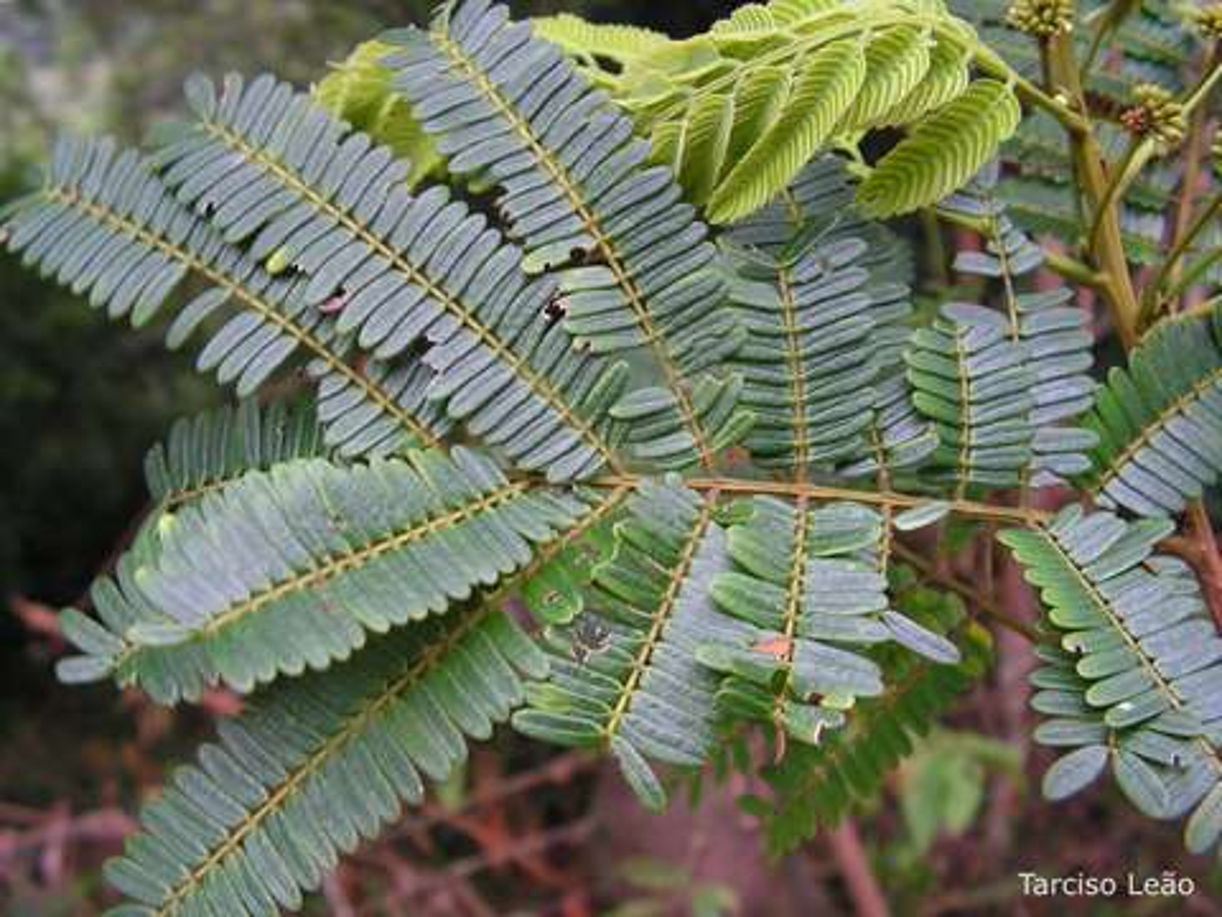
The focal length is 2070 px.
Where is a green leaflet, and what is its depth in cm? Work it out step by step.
Position in the image: (309, 566)
Edge pixels: (64, 663), (579, 500)
Apparent size = sqrt((579 - 64)**2 + (663 - 500)**2) = 540 px
Real size ~ 7.1 cm
Distance = focal length * real size / apparent size = 2070 * 7.1 / 540 = 27.2 cm
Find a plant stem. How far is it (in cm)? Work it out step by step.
Position in the image: (838, 495)
Edge pixels: (594, 480), (1047, 515)
Apparent size = sqrt((1047 - 594)**2 + (515 - 480)**2) = 454 px
Real size ~ 6.6 cm
Distance = focal length * real size / apparent size = 2070 * 6.6 / 454 = 30.1 cm
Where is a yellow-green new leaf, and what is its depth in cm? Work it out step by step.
Position in the image: (793, 131)
Edge pixels: (721, 220), (861, 47)
Apparent size = sqrt((861 - 721)**2 + (220 - 47)**2) = 223 px
Real size ~ 3.1 cm
Distance = focal length * real size / apparent size = 2070 * 3.1 / 223 = 28.8 cm
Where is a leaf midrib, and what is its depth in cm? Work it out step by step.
Position in the image: (596, 238)
Edge pixels: (439, 34), (709, 467)
Apparent size = sqrt((709 - 439)**2 + (467 - 34)**2) = 510 px
Real size ~ 7.4 cm
Distance = focal length * real size / apparent size = 2070 * 7.4 / 510 = 30.0 cm
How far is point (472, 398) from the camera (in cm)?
29.6
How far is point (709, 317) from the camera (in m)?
0.30
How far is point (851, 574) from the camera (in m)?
0.28
